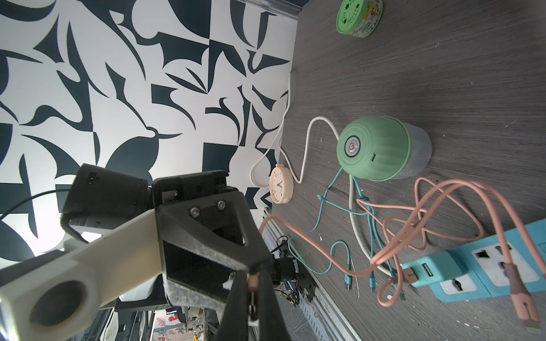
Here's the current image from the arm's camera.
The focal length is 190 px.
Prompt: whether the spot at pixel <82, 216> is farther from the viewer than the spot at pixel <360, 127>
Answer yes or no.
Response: No.

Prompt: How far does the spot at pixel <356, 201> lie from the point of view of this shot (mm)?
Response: Approx. 401 millimeters.

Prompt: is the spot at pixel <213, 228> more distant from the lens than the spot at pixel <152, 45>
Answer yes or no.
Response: No.

